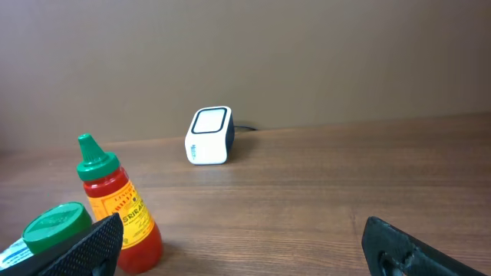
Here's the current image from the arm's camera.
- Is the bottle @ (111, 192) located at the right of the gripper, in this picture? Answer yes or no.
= No.
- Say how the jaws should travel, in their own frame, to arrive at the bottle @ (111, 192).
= Left: 140 millimeters; down: 91 millimeters; forward: 142 millimeters.
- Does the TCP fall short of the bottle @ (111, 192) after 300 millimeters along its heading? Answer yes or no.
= No.
